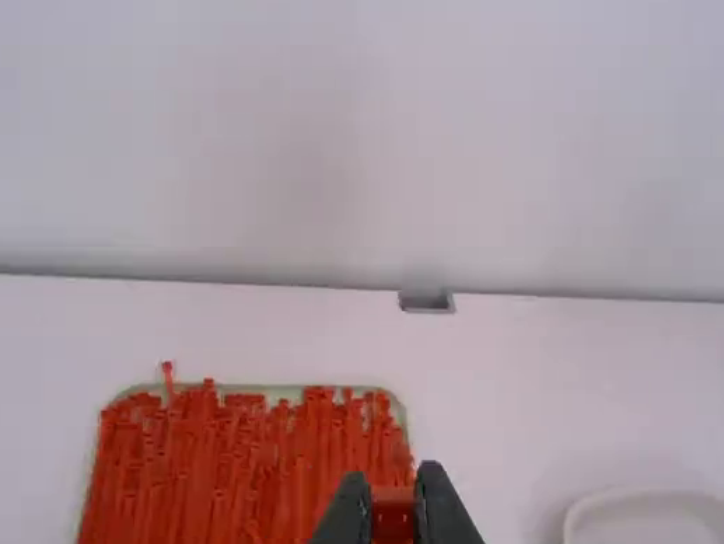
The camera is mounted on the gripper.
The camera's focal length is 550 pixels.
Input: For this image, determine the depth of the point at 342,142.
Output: 50.4 cm
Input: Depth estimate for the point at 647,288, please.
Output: 69.6 cm
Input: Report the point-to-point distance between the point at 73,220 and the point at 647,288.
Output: 67.5 cm
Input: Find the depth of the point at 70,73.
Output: 44.1 cm
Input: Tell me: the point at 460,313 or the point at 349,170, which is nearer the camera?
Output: the point at 349,170
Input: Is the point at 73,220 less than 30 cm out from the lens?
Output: no
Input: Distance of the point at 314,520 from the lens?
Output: 42.6 cm
